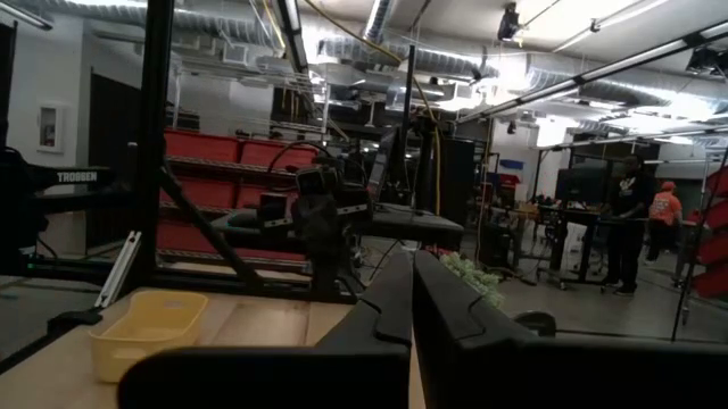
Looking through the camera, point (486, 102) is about 510 centimeters away.
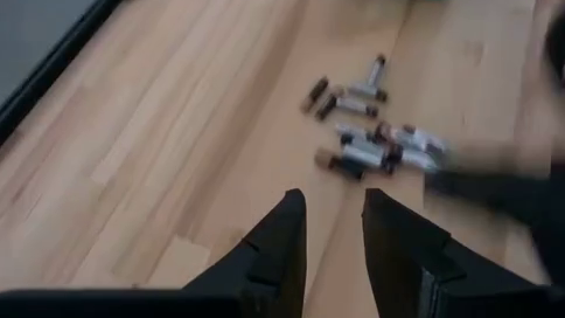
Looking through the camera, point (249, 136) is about 39 centimeters away.
